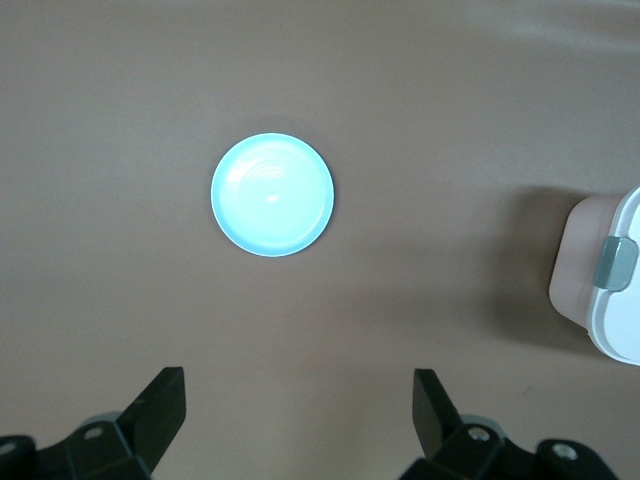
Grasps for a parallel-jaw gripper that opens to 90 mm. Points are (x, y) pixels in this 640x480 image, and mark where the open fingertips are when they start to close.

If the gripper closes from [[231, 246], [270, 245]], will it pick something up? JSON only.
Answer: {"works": false, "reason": "slips"}

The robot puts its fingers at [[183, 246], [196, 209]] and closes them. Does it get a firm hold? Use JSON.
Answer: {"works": false, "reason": "misses"}

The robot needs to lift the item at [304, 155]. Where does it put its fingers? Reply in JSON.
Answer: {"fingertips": [[245, 263], [255, 227]]}

